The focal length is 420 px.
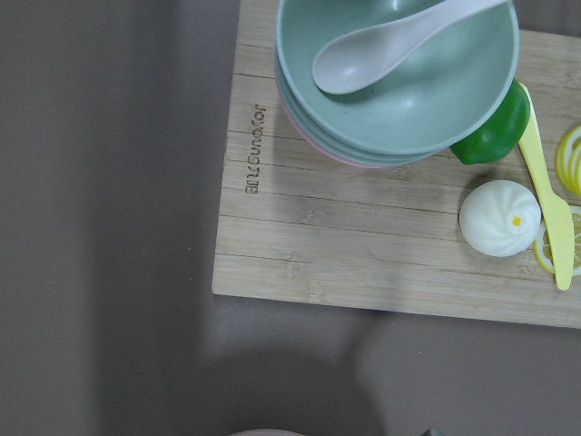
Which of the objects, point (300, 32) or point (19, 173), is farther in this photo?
point (19, 173)

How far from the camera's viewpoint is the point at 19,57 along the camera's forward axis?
0.336m

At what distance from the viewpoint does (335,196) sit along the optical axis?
0.336 metres

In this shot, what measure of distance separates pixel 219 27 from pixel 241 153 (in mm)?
106

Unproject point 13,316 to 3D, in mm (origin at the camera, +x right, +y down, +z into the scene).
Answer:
(-231, 83, 347)

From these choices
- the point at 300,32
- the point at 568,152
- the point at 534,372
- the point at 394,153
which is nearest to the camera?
the point at 394,153

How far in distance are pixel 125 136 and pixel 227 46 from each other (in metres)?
0.111

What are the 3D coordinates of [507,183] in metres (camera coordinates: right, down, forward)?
(0.165, -0.025, 0.320)

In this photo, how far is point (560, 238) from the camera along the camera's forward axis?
1.118 feet

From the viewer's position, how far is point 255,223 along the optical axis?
1.100 ft

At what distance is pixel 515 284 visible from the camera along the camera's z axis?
1.138ft

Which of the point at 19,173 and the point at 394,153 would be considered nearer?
the point at 394,153

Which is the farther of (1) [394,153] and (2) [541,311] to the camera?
(2) [541,311]

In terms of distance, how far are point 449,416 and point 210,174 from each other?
11.58 inches

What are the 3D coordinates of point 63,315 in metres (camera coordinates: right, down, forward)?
(-0.190, 0.082, 0.349)

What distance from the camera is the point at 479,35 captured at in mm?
257

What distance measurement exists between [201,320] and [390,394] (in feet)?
0.574

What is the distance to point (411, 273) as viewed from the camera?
0.343 meters

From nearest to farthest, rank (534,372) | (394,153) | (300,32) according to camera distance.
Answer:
(394,153) → (300,32) → (534,372)

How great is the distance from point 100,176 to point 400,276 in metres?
0.259

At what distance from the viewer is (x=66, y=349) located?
1.150 ft

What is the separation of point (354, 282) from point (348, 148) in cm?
14.0

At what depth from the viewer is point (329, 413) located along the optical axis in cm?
36.2
